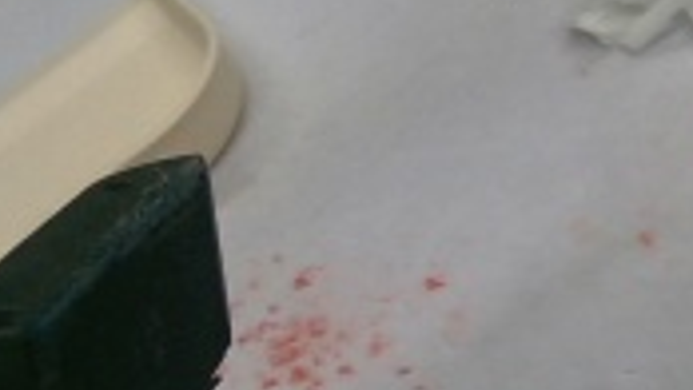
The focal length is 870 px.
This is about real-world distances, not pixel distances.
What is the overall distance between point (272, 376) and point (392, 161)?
60 millimetres

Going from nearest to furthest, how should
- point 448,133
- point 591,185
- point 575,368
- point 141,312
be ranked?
point 141,312 → point 575,368 → point 591,185 → point 448,133

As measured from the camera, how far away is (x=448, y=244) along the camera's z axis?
0.19 meters

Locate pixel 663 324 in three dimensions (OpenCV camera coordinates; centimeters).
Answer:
(6.0, 2.4, 15.5)

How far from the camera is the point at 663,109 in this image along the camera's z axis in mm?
188

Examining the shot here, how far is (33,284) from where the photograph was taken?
8.2 centimetres

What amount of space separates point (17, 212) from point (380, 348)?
0.13 meters

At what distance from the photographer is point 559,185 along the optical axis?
0.19m

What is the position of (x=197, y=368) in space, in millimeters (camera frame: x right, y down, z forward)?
(-17, 20, 102)

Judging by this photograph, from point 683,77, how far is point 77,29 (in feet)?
0.69

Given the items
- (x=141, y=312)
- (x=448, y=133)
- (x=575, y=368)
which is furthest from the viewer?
(x=448, y=133)

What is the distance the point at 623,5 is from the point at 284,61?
0.320 feet

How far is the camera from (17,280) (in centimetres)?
8.4

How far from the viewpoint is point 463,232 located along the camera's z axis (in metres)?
0.19

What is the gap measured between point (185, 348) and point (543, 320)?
0.288 ft

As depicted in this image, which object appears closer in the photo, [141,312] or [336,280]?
[141,312]

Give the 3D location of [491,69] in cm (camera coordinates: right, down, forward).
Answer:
(3.7, -3.2, 22.0)

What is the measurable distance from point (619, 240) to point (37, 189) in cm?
16.8

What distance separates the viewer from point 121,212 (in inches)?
3.75

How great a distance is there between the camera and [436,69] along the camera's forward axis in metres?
0.23

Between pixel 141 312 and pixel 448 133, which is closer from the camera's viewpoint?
pixel 141 312

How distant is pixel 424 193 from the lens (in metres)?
0.20

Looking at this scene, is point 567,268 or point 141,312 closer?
point 141,312
